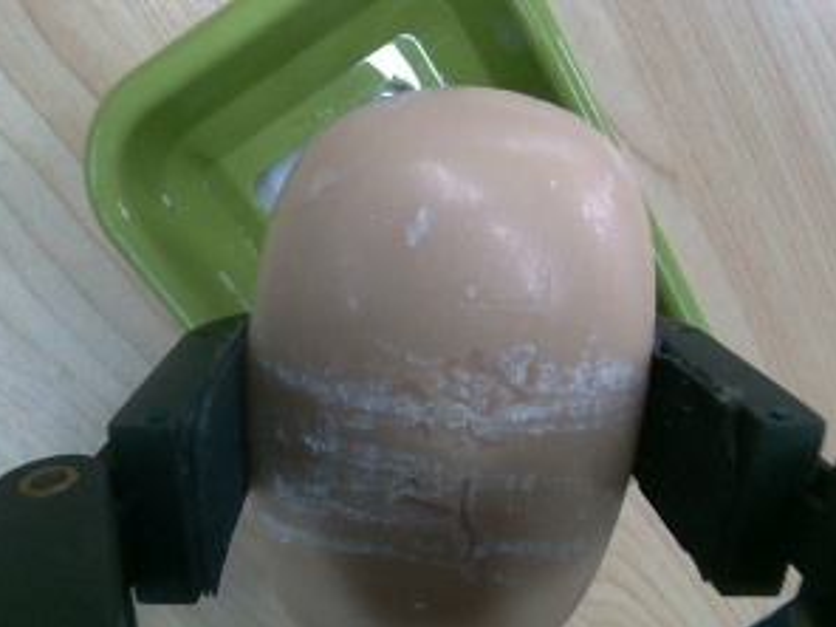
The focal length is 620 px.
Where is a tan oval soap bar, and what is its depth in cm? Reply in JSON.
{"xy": [450, 323], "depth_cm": 6.6}
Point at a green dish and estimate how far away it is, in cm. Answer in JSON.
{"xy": [207, 120], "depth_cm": 12.7}
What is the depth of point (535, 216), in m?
0.066
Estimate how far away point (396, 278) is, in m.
0.066
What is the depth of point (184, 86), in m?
0.105
